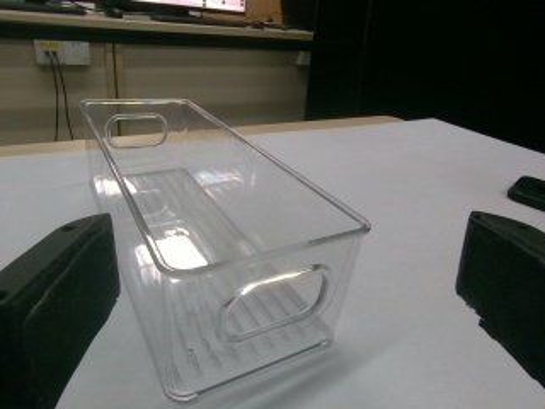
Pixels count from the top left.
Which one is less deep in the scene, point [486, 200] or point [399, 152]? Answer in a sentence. Point [486, 200] and point [399, 152] differ in depth, and the closer of them is point [486, 200].
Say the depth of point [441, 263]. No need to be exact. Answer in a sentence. Point [441, 263] is at a depth of 29 cm.
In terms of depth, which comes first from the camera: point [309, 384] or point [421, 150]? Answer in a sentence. Between point [421, 150] and point [309, 384], the nearer to the camera turns out to be point [309, 384].
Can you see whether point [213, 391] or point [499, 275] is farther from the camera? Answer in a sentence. For point [213, 391] versus point [499, 275], the deeper object is point [213, 391].
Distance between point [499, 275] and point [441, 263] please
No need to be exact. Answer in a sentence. The 3D distance between point [499, 275] and point [441, 263] comes to 23 cm.
